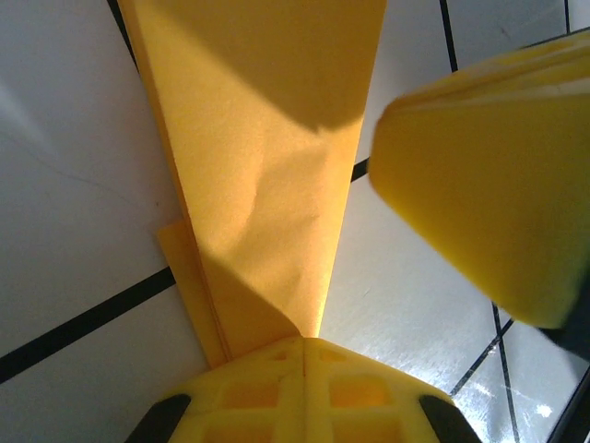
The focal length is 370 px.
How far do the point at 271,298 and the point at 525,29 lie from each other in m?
0.154

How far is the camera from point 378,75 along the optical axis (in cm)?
10.3

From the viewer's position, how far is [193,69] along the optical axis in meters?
0.070

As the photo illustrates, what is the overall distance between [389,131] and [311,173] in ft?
0.091

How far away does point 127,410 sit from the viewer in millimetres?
73

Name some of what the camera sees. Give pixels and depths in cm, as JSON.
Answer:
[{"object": "paper", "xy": [268, 185], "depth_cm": 8.3}]

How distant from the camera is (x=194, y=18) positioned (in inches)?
2.67

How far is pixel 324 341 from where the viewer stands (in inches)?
3.43

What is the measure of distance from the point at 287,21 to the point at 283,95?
0.59 inches

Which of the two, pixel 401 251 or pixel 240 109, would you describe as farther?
pixel 401 251

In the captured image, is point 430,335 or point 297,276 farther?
point 430,335

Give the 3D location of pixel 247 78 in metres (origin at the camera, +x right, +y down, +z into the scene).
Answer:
(-0.010, -0.030, 0.075)

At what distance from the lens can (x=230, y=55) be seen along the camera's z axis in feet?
0.238

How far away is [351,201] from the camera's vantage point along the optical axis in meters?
0.102

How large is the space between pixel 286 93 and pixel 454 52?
0.250 ft

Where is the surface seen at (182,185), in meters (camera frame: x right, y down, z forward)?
(-0.022, -0.008, 0.073)

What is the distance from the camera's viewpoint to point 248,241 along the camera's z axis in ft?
0.267

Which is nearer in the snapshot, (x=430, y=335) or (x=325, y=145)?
(x=325, y=145)
